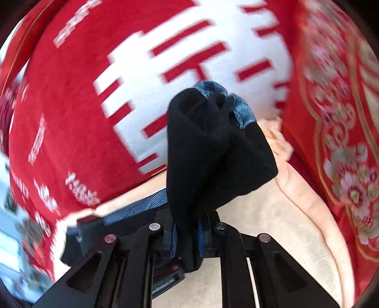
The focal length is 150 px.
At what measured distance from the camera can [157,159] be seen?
27.0 cm

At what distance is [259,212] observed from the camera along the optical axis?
0.171 metres

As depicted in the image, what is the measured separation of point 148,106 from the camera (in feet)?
0.685

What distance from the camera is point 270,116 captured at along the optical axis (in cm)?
22.6

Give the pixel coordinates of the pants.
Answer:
(213, 151)

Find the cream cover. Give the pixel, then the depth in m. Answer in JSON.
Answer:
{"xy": [284, 224], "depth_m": 0.141}

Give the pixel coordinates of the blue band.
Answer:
(241, 111)

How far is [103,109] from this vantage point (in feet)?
0.698

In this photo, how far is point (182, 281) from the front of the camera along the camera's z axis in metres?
0.161

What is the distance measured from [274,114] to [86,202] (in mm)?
560

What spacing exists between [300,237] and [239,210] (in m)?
0.097

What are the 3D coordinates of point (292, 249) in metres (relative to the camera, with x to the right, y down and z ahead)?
(0.127, 0.105, 0.116)

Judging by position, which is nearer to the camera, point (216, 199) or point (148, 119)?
point (216, 199)

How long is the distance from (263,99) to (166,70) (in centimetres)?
16.2

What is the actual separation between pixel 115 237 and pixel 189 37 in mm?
240

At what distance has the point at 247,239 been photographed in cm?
6.8

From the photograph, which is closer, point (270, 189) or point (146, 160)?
point (270, 189)

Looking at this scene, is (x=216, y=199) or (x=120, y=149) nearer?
(x=216, y=199)

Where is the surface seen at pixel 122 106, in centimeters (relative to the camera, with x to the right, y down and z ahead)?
(-10.4, -8.9, 21.0)

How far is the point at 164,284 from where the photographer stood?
13.1 centimetres
